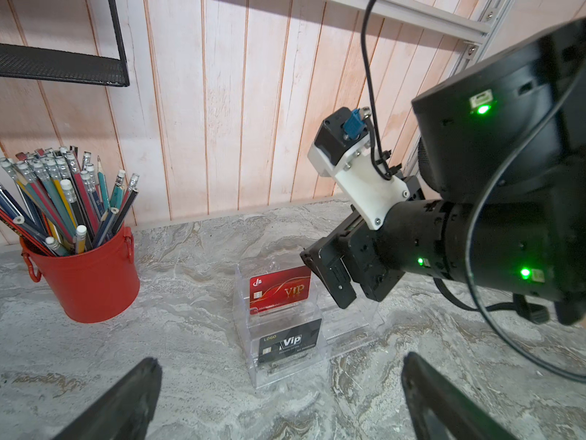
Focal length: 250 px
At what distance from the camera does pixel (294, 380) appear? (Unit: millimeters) Around 301 mm.
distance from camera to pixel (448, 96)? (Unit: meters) Around 0.116 m.
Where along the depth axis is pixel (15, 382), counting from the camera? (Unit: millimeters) Around 240 mm.
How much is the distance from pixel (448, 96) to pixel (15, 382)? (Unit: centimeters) Around 43.9 cm.
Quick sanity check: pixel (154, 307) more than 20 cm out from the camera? Yes.
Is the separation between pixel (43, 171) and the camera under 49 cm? Yes.
